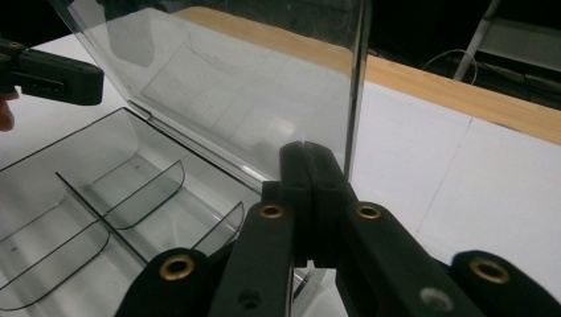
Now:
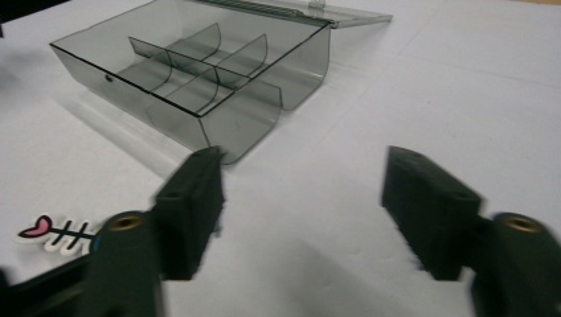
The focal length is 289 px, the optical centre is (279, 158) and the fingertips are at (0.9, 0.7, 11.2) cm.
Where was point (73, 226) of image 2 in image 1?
out of view
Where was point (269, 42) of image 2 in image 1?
[246, 212]
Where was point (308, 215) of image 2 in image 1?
out of view
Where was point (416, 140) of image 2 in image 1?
out of view
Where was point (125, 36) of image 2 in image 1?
[50, 171]
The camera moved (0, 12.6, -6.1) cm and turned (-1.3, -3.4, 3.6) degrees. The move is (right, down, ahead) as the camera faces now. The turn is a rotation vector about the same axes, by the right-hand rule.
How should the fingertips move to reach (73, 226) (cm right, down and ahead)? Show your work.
Same point in image 1: out of view, so can't triangulate
Estimated depth ≈ 14.7 cm
Right of the camera = (x - centre x) * depth / focal length = (73 - 279) * 14.7 / 289 = -10.5 cm
Down from the camera = (y - centre y) * depth / focal length = (226 - 158) * 14.7 / 289 = 3.5 cm
Offset = (right, down, depth) - fingertips = (-10.5, 3.5, 14.7) - (0.9, 0.7, 11.2) = (-11.4, 2.8, 3.5) cm
Between the fingers? no
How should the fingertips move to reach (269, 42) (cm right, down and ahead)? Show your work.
Same point in image 1: (246, 212)
Lens distortion: small
Without the rotation = (246, 212) rotated by (1.3, 3.4, -3.6) degrees = (267, 206)
Shift in y = 206 - 42 = 164 px
Pixels from centre = 206 - 158 = 48 px
Depth = (focal length * move down - pixels from centre * move ahead) / shift = (289 * 12.6 - 48 * (-6.1)) / 164 = (3641.4 - (-292.8)) / 164 = 3934.2 / 164 = 24.0 cm
Right of the camera = (x - centre x) * depth / focal length = (269 - 279) * 24.0 / 289 = -0.8 cm
Down from the camera = (y - centre y) * depth / focal length = (42 - 158) * 24.0 / 289 = -9.6 cm
Offset = (right, down, depth) - fingertips = (-0.8, -9.6, 24.0) - (0.9, 0.7, 11.2) = (-1.7, -10.3, 12.8) cm
Between the fingers? no
